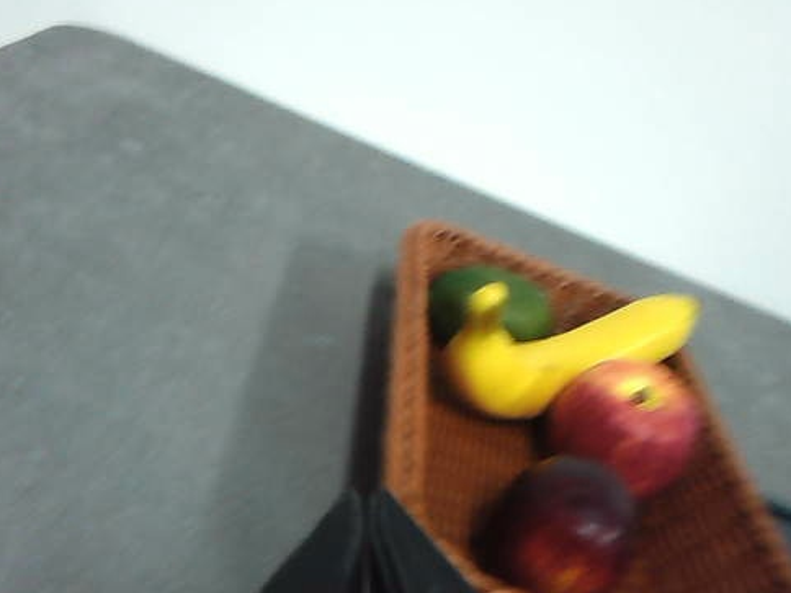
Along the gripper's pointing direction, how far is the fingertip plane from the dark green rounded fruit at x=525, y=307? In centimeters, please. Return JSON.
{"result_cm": 31.1}
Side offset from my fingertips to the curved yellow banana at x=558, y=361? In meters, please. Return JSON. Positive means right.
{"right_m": 0.104}
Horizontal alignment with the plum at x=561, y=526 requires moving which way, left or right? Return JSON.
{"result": "right"}
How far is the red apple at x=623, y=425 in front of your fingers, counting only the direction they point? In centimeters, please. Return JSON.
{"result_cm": 21.3}
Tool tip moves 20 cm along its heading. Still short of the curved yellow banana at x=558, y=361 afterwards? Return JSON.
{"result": true}
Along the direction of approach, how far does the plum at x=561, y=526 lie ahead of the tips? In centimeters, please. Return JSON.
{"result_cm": 14.5}
